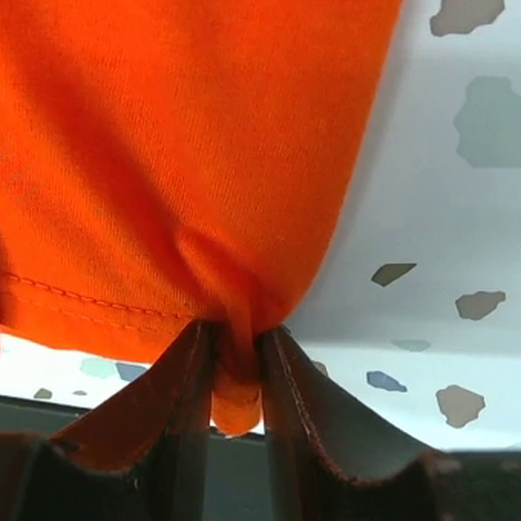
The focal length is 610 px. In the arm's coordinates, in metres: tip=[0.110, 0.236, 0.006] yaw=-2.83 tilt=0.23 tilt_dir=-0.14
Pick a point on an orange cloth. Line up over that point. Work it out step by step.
Orange cloth: pixel (52, 115)
Where the gripper would land: (234, 336)
Error right in the image ≈ -0.030 m
Error up in the image ≈ 0.062 m
Image right, in the arm's axes = (cos(yaw), sin(yaw)) = (cos(-2.83), sin(-2.83)) = (-0.952, -0.307)
Image up, in the arm's axes = (-sin(yaw), cos(yaw)) = (0.307, -0.952)
Move = error right × image right + error up × image up = -0.030 × (-0.952, -0.307) + 0.062 × (0.307, -0.952) = (0.048, -0.050) m
New position = tip + move = (0.110, 0.236) + (0.048, -0.050) = (0.158, 0.186) m
Length of the move = √(0.048² + (-0.050)²) = 0.069 m
Lined up to begin with (within 0.02 m)? 0.069 ≥ 0.02, so no
